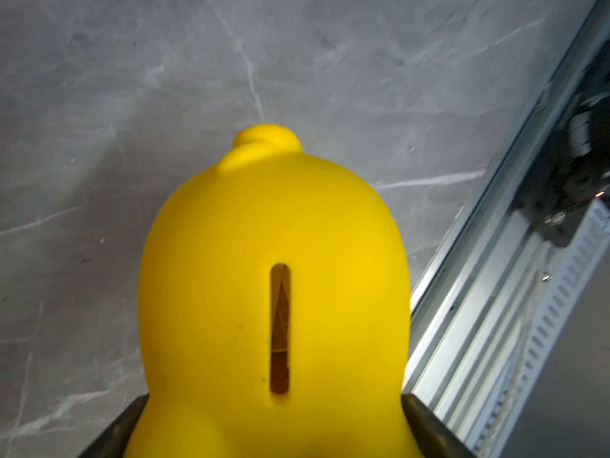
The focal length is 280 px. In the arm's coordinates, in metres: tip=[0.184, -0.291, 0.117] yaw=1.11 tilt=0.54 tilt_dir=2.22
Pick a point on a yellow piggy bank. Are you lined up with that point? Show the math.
Yellow piggy bank: pixel (277, 263)
Going straight down, the gripper lands at: (278, 410)
Error right in the image ≈ -0.007 m
Error up in the image ≈ 0.047 m
Image right, in the arm's axes = (cos(yaw), sin(yaw)) = (cos(1.11), sin(1.11)) = (0.445, 0.896)
Image up, in the arm's axes = (-sin(yaw), cos(yaw)) = (-0.896, 0.445)
Move = error right × image right + error up × image up = -0.007 × (0.445, 0.896) + 0.047 × (-0.896, 0.445) = (-0.045, 0.015) m
Target = tip + move = (0.184, -0.291) + (-0.045, 0.015) = (0.139, -0.276) m
Length of the move = √((-0.045)² + 0.015²) = 0.047 m
Lined up (within 0.02 m)? 0.047 ≥ 0.02, so no
